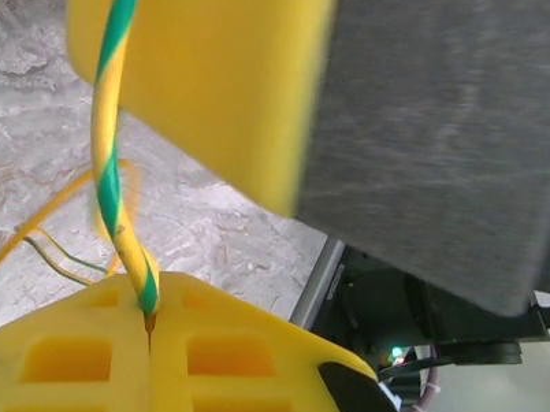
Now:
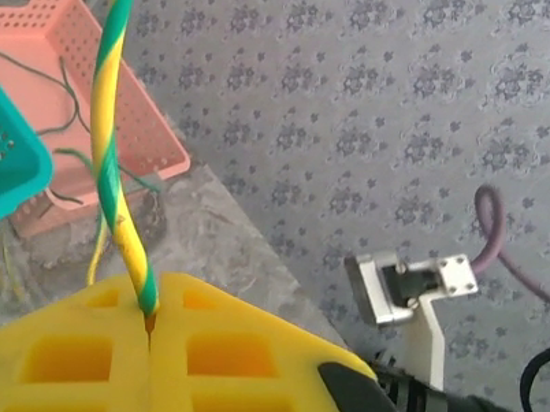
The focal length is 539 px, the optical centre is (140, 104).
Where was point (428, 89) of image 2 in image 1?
out of view
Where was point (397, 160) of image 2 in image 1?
out of view
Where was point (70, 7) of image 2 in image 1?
out of view
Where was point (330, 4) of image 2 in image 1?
out of view
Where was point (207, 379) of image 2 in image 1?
on the gripper
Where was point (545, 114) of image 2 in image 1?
out of view
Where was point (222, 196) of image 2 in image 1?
out of view
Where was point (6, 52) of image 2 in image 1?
out of view
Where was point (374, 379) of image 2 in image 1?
on the gripper
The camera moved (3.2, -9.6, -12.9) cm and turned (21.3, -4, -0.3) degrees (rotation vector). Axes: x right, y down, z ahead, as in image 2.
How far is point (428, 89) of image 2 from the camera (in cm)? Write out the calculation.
In image 1: out of view, so can't triangulate
Depth ≈ 66.1 cm
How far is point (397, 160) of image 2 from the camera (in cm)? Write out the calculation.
In image 1: out of view, so can't triangulate
Depth ≈ 69.8 cm
